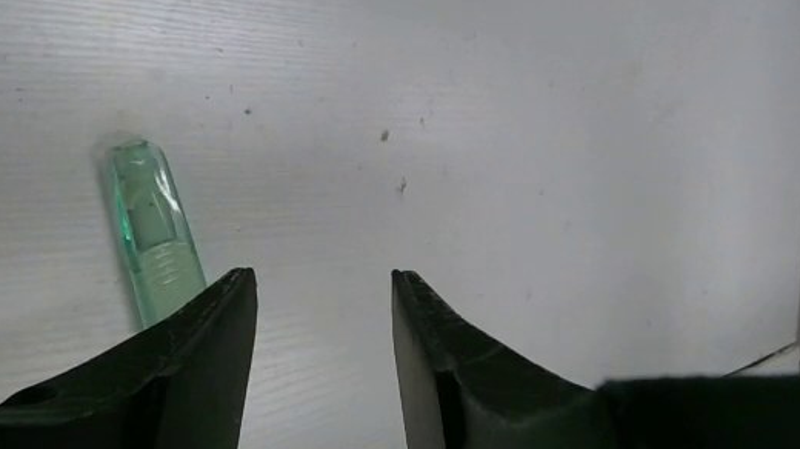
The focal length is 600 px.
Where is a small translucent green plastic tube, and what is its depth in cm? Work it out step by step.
Position in the image: (159, 252)
Endpoints: (118, 239), (187, 221)
Span in the image = sqrt((187 - 118)^2 + (239 - 221)^2) = 71 px
Real span: about 2.4 cm
Depth = focal length * real span / span in the image = 600 * 2.4 / 71 = 20.3 cm
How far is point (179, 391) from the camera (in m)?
0.084
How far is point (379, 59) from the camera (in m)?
0.274
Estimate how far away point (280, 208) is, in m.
0.252
